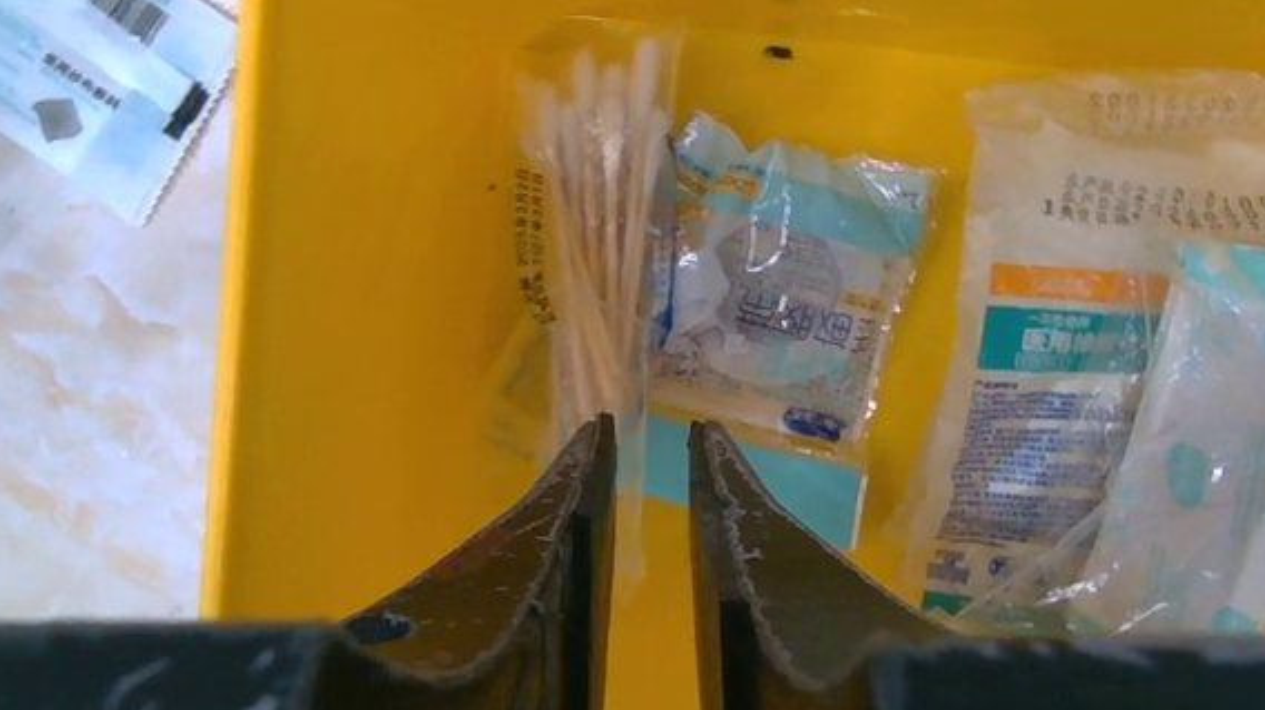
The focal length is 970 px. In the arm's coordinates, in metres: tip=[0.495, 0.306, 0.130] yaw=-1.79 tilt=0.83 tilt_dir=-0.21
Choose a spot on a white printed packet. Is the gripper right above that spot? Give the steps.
White printed packet: at (70, 45)
Spot straight below the gripper: (661, 380)
Gap right in the image ≈ -0.153 m
Gap up in the image ≈ 0.082 m
Image right, in the arm's axes = (cos(yaw), sin(yaw)) = (cos(-1.79), sin(-1.79)) = (-0.217, -0.976)
Image up, in the arm's axes = (-sin(yaw), cos(yaw)) = (0.976, -0.217)
Move = gap right × image right + gap up × image up = -0.153 × (-0.217, -0.976) + 0.082 × (0.976, -0.217) = (0.113, 0.132) m
New position = tip + move = (0.495, 0.306) + (0.113, 0.132) = (0.608, 0.438) m
Length of the move = √(0.113² + 0.132²) = 0.174 m
Lined up (within 0.02 m)? 0.174 ≥ 0.02, so no
